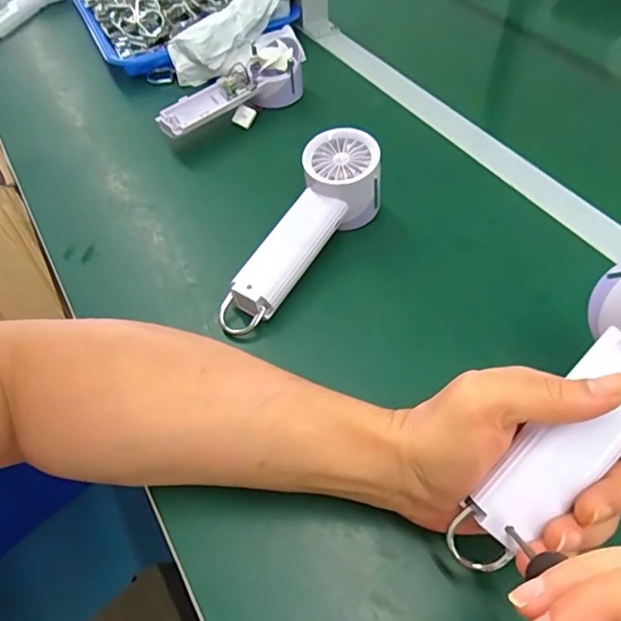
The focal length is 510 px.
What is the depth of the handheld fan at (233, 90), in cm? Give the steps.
Endpoints: (171, 140), (301, 44)
Real size ≈ 17.3 cm
Size in the image = √((301 - 171)² + (140 - 44)²) = 162 px
Distance = focal length × real size / size in the image = 510 × 17.3 / 162 = 54.5 cm
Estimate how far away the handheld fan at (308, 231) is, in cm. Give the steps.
Endpoints: (356, 128), (241, 337)
Real size ≈ 19.8 cm
Size in the image = √((356 - 241)² + (337 - 128)²) = 239 px
Distance = focal length × real size / size in the image = 510 × 19.8 / 239 = 42.3 cm
